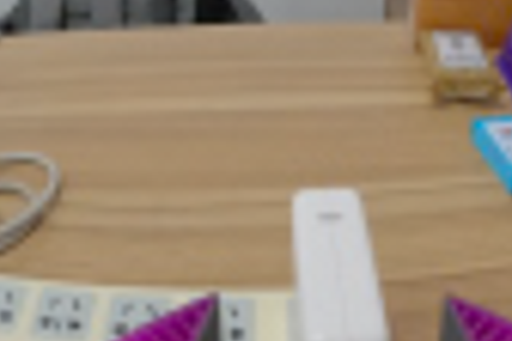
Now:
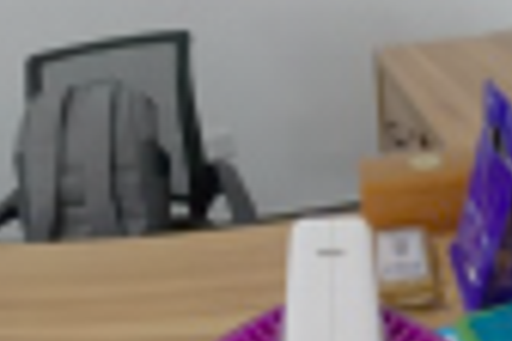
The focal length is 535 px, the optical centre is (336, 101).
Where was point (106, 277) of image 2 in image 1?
[139, 58]
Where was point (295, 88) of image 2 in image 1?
out of view
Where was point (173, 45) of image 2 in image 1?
out of view
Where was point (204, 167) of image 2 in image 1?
out of view
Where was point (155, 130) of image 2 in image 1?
out of view
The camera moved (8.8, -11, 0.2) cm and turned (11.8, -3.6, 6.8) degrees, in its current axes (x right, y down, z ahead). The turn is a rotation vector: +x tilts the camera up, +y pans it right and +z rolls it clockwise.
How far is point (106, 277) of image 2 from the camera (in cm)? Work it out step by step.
In image 1: (139, 58)
Lens distortion: too large to triangulate
Depth by eye ~ 54.2 cm
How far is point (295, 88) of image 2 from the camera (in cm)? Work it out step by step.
In image 1: out of view, so can't triangulate
Depth by eye ~ 171.3 cm
